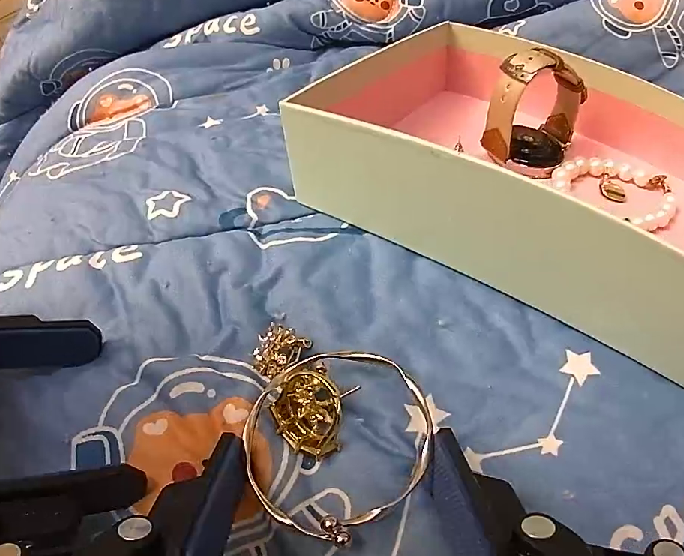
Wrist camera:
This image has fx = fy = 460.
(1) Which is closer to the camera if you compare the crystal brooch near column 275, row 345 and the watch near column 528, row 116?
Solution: The crystal brooch.
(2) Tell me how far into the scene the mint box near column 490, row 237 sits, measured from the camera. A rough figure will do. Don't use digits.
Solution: Fifteen centimetres.
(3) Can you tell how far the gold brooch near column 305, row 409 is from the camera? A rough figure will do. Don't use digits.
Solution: Thirteen centimetres.
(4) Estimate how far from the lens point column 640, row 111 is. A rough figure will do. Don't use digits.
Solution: Twenty centimetres.
